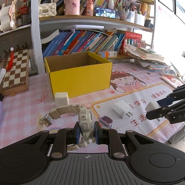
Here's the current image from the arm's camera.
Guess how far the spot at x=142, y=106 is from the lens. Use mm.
367
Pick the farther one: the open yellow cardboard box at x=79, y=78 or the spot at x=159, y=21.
spot at x=159, y=21
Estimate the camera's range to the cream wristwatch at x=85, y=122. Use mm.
122
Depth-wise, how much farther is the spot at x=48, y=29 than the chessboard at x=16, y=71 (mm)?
250
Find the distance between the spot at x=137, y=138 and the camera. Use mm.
81
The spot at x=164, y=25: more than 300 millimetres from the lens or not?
yes
